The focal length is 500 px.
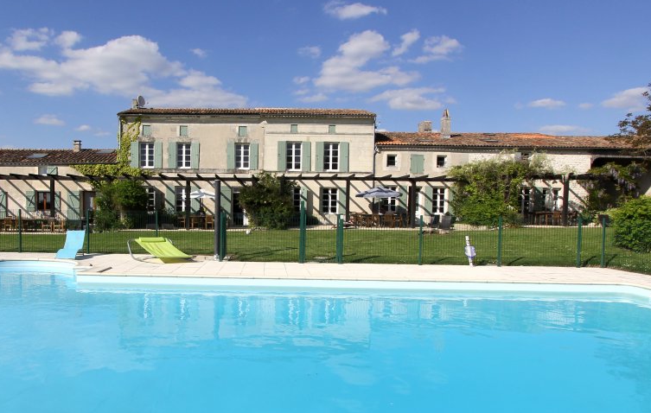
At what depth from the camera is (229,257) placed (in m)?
12.9

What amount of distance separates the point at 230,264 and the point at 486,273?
5.80m

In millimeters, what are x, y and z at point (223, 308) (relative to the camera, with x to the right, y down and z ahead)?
(-1731, 1712, 8175)

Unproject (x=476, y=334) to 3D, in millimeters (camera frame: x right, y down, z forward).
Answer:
(2078, 1802, 7221)

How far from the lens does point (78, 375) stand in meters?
4.87

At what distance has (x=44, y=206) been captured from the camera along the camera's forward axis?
2371cm

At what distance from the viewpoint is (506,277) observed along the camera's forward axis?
36.2 feet

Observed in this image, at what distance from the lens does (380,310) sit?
844 cm

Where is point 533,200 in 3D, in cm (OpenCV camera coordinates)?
(1041, -29, 2688)

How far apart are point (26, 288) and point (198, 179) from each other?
45.9 ft

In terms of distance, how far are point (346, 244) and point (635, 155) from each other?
60.7ft

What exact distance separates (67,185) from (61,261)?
1411 centimetres

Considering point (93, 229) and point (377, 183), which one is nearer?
point (93, 229)

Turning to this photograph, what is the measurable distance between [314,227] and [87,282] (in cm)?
1542

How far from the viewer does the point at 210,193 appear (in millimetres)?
24067

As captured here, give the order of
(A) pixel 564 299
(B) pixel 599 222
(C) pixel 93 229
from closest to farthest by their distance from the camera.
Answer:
(A) pixel 564 299 → (C) pixel 93 229 → (B) pixel 599 222

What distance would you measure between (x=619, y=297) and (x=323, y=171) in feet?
56.4

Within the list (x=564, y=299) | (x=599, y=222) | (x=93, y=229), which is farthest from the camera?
(x=599, y=222)

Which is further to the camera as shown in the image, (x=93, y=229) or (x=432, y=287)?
(x=93, y=229)

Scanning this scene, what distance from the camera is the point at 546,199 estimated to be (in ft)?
88.5

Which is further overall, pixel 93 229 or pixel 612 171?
pixel 612 171

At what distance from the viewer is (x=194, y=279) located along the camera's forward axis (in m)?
9.78

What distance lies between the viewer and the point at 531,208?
26.8 metres
